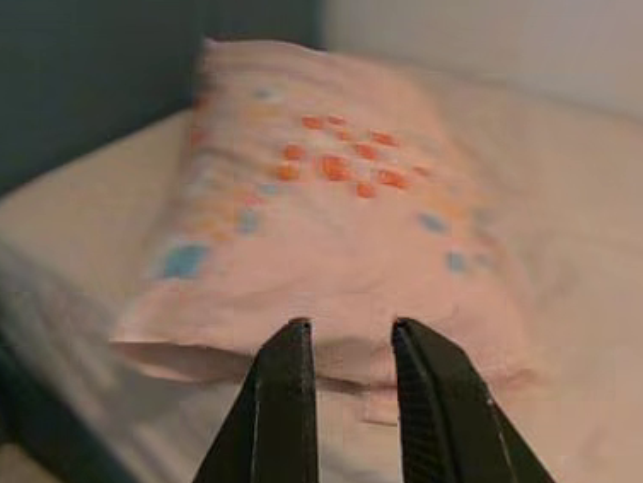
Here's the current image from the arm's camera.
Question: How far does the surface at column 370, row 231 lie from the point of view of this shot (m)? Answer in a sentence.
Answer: The estimated depth of the surface at column 370, row 231 from the camera is 0.64 meters.

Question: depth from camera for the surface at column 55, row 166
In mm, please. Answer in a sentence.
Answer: The camera is separated from the surface at column 55, row 166 by 955 millimeters.

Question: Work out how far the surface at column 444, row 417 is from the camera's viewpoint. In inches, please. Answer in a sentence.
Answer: The surface at column 444, row 417 is at a depth of 3 inches.

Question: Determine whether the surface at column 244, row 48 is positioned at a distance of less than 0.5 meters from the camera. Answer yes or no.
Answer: no

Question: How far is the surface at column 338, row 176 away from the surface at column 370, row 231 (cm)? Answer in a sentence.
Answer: The Euclidean distance from the surface at column 338, row 176 to the surface at column 370, row 231 measures 8 centimeters.

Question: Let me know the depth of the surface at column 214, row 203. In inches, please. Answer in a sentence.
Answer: The z-distance from the camera to the surface at column 214, row 203 is 26 inches.

